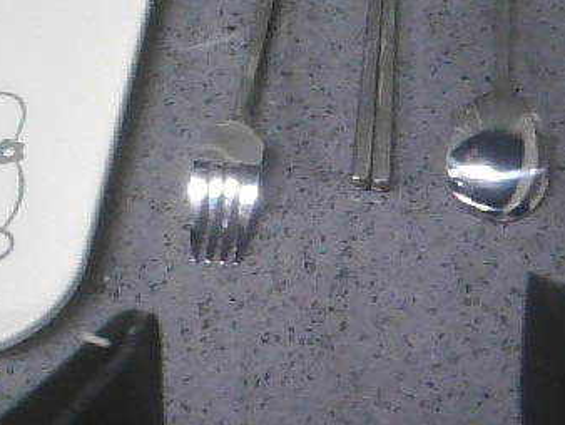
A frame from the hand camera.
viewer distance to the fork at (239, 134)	301 mm
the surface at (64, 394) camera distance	92 mm
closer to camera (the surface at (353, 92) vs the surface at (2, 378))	the surface at (2, 378)
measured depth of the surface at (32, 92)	319 mm
